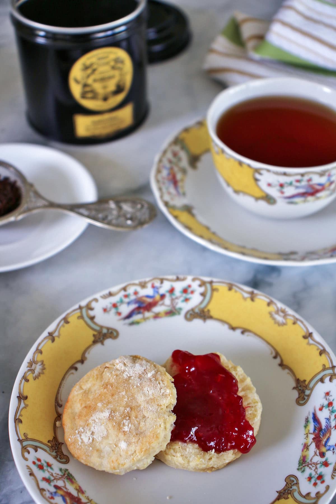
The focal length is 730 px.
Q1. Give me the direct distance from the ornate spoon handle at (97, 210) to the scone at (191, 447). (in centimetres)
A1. about 17.0 cm

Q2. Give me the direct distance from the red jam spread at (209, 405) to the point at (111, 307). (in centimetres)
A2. about 8.2 cm

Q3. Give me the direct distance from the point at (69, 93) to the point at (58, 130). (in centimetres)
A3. about 4.3 cm

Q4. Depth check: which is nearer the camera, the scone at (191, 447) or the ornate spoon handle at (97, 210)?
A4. the scone

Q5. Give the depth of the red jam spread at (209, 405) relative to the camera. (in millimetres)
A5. about 348 mm

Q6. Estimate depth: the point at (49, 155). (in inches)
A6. about 19.8 in

